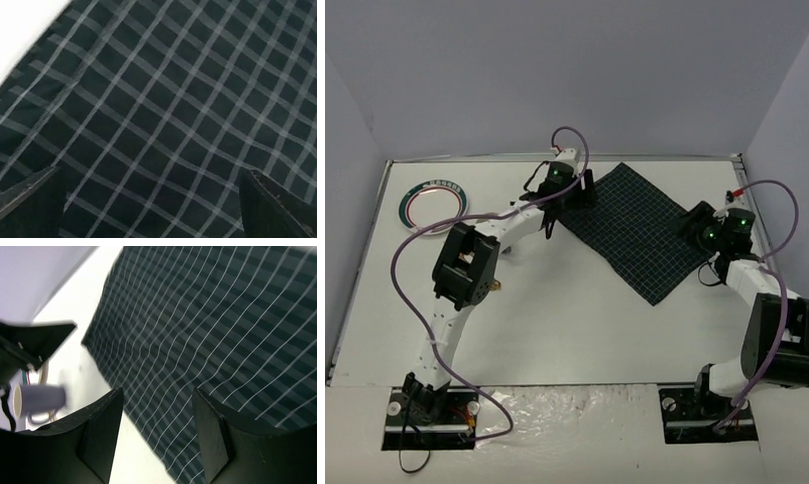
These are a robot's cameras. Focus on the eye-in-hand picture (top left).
Which is farther out, the cloth @ column 255, row 83 or point column 89, row 77?
(A) the cloth @ column 255, row 83 (B) point column 89, row 77
(A) the cloth @ column 255, row 83
Depth to point column 297, row 156, please.
(A) 7.0 centimeters (B) 24.6 centimeters (C) 16.2 centimeters (D) 10.6 centimeters
(B) 24.6 centimeters
Work out how far point column 109, row 30 is from the camera's viewpoint.
(A) 63.2 centimeters (B) 21.6 centimeters (C) 36.9 centimeters
(B) 21.6 centimeters
What's the distance to point column 133, row 121 from the camera position?
(A) 21.4 centimeters (B) 33.4 centimeters
(A) 21.4 centimeters
What's the 3D distance point column 297, row 156 to point column 109, row 30?
(A) 6.5 centimeters (B) 3.1 centimeters (C) 13.4 centimeters
(C) 13.4 centimeters
Checking: how far is point column 145, row 202 from my camera right now?
(A) 55.8 centimeters (B) 91.0 centimeters (C) 34.2 centimeters (D) 21.0 centimeters
(D) 21.0 centimeters
How far does the camera sit from point column 266, row 156?
(A) 13.2 centimeters (B) 23.8 centimeters
(B) 23.8 centimeters
